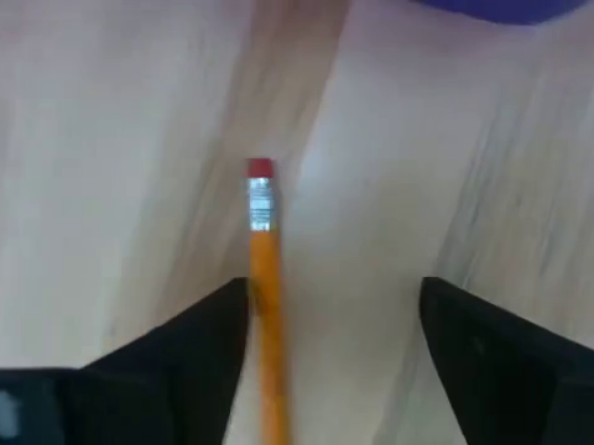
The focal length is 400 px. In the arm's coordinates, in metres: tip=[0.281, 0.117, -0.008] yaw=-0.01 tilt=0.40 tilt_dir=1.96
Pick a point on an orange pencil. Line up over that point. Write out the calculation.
Orange pencil: pixel (265, 240)
Going straight down, the gripper lands at: (339, 295)
Gap right in the image ~ -0.020 m
Gap up in the image ~ 0.015 m
Image right, in the arm's axes = (cos(yaw), sin(yaw)) = (cos(-0.01), sin(-0.01)) = (1.000, -0.010)
Image up, in the arm's axes = (-sin(yaw), cos(yaw)) = (0.010, 1.000)
Move = gap right * image right + gap up * image up = -0.020 * (1.000, -0.010) + 0.015 * (0.010, 1.000) = (-0.020, 0.015) m
Goal = tip + move = (0.281, 0.117) + (-0.020, 0.015) = (0.261, 0.132) m
Distance to move = sqrt((-0.020)**2 + 0.015**2) = 0.025 m
Lined up before the move (within 0.02 m)? 0.025 >= 0.02, so no
